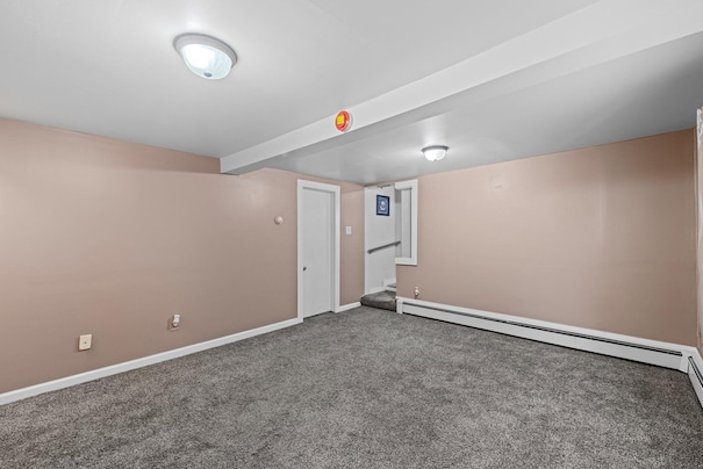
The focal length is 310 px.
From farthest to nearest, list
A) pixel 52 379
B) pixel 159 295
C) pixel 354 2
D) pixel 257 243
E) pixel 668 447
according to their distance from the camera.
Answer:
pixel 257 243 → pixel 159 295 → pixel 52 379 → pixel 668 447 → pixel 354 2

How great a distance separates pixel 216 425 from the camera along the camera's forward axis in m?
2.18

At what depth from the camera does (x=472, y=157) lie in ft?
12.4

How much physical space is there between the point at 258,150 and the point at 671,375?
4451 millimetres

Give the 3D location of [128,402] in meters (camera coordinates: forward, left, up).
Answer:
(2.53, 1.78, -1.34)

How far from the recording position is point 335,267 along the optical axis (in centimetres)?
519

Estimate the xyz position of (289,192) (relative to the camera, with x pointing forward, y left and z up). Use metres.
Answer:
(4.53, 0.89, 0.62)

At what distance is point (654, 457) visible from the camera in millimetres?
1769

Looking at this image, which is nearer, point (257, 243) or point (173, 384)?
point (173, 384)

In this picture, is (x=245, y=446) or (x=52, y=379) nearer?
(x=245, y=446)

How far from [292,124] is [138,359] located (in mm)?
2805

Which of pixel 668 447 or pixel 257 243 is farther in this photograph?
pixel 257 243

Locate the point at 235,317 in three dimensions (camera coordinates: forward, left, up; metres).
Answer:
(3.96, 1.46, -1.05)

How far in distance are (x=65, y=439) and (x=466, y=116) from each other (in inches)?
142

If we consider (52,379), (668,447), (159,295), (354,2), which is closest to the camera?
(354,2)

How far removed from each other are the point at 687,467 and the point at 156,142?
4.70m

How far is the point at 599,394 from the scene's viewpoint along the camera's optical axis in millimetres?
2478

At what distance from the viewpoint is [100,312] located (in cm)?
300

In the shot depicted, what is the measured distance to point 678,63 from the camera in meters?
1.55

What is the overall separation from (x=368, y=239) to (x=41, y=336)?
4409 millimetres

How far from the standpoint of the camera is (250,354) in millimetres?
3455

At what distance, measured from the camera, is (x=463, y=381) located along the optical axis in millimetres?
2756

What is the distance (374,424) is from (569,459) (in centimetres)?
117
